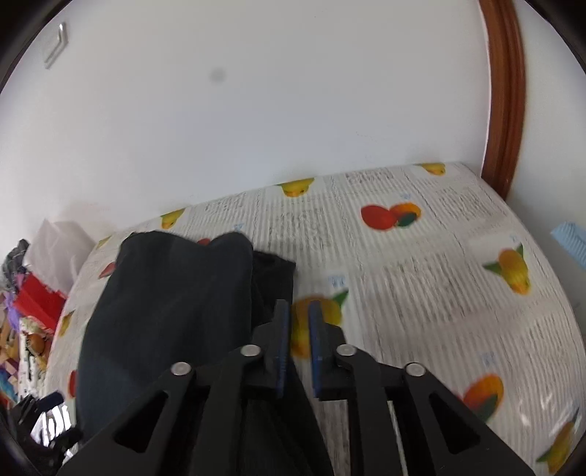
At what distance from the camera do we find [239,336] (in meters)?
0.128

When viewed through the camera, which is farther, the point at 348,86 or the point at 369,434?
the point at 348,86

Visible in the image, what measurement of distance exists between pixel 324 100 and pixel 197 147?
21.4cm

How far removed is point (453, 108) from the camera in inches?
10.56

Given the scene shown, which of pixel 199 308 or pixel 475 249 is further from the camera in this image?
pixel 475 249

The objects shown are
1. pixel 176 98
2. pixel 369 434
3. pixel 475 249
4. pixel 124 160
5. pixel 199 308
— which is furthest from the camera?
pixel 124 160

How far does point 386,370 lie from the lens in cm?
6.7

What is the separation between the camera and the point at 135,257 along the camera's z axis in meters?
0.198

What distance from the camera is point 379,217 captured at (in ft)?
0.909

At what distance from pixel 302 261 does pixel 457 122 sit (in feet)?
1.250

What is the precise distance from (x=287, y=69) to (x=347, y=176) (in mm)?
199

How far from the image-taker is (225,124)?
29.8cm

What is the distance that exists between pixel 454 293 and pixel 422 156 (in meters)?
0.276

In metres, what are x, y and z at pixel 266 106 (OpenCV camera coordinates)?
(-0.044, -0.211, 0.284)

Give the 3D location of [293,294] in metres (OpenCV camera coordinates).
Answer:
(-0.003, 0.046, 0.230)

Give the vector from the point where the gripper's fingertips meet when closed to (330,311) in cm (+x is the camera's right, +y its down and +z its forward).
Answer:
(3.1, 2.2, 7.9)

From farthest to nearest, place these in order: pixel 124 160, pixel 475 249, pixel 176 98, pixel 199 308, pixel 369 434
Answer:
pixel 124 160
pixel 176 98
pixel 475 249
pixel 199 308
pixel 369 434

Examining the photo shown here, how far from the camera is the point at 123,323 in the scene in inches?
5.37

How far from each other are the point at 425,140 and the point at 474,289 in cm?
27.8

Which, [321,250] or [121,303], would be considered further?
[321,250]

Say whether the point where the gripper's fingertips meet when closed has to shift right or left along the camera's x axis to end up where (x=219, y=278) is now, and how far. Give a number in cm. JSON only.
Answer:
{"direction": "left", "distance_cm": 5.8}

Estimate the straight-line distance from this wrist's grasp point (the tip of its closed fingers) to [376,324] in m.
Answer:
0.098

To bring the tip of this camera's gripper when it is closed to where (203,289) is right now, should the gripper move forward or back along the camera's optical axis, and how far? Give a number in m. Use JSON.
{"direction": "forward", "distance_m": 0.027}

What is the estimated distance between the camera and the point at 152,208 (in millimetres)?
392

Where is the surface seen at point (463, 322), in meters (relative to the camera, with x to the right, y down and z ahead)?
(0.157, 0.068, 0.162)

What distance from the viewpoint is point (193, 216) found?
374 millimetres

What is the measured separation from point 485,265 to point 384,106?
272mm
